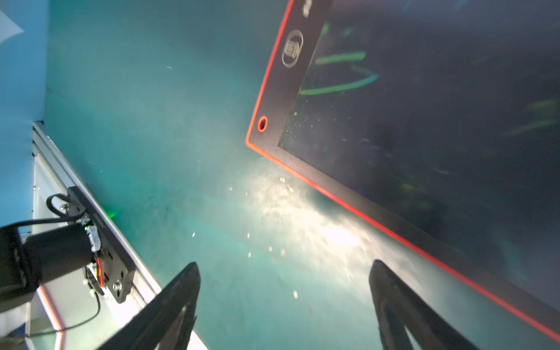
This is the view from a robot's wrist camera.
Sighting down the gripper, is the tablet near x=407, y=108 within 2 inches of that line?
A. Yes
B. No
B
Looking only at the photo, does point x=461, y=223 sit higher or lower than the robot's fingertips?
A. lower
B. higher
B
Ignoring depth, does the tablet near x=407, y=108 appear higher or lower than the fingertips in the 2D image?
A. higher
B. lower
A
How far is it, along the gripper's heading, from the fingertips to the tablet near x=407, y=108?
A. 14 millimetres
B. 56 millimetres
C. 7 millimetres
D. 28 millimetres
B
